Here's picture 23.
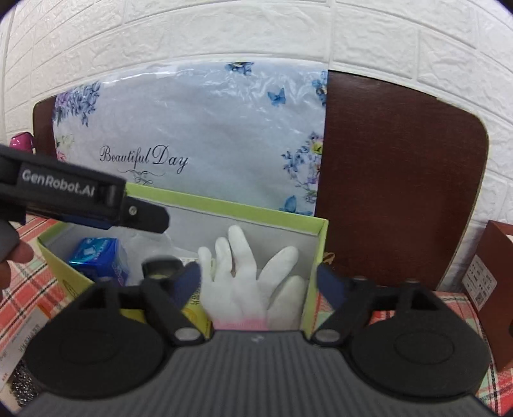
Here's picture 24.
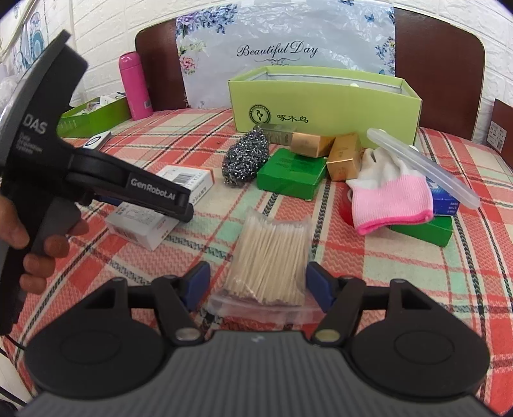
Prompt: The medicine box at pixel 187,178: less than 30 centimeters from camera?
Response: Yep

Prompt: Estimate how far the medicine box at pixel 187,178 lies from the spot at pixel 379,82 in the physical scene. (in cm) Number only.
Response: 37.4

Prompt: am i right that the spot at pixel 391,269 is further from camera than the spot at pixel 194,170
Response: Nope

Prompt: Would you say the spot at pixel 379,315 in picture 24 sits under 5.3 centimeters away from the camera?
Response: Nope

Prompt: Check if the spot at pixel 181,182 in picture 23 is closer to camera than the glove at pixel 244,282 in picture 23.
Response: Nope

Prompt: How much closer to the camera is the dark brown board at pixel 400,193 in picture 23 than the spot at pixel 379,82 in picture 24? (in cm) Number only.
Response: 12.5

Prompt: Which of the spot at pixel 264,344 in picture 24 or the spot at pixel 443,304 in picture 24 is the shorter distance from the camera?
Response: spot at pixel 264,344 in picture 24

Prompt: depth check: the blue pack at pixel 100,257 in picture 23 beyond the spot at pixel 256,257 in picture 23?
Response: Nope

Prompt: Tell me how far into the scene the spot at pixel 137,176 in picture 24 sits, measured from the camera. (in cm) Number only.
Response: 12.4

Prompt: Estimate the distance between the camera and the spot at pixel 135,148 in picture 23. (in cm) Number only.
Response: 28.8

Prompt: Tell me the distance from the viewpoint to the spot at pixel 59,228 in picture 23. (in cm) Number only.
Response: 20.0

